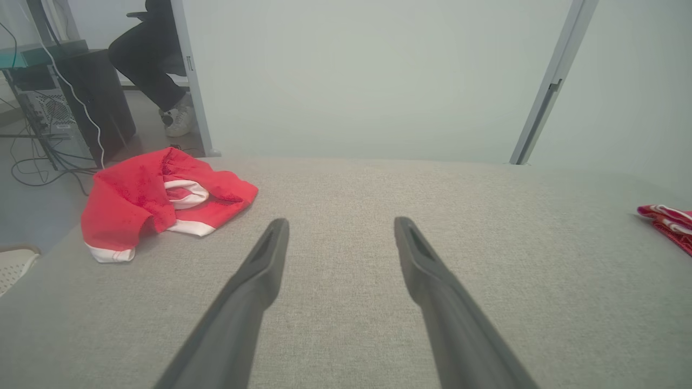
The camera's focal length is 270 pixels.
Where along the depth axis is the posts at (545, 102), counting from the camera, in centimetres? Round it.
77

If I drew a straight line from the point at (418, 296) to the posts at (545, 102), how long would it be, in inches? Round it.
38

